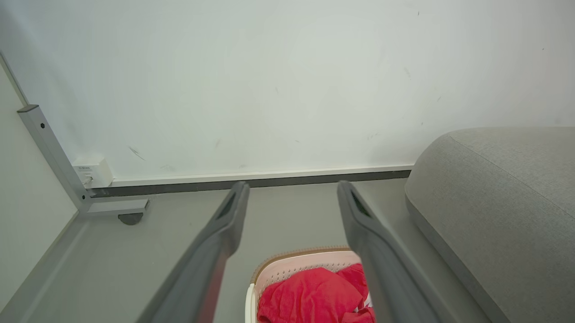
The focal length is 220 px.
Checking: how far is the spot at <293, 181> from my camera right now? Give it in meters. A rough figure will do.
Estimated at 0.88 meters.
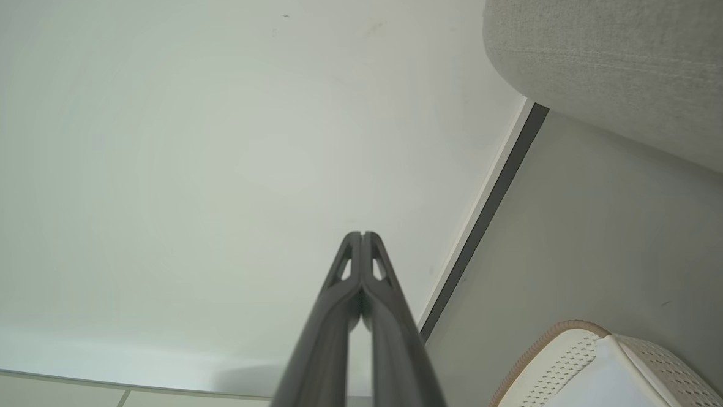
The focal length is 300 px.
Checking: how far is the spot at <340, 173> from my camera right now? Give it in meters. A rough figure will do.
Estimated at 0.72 meters.
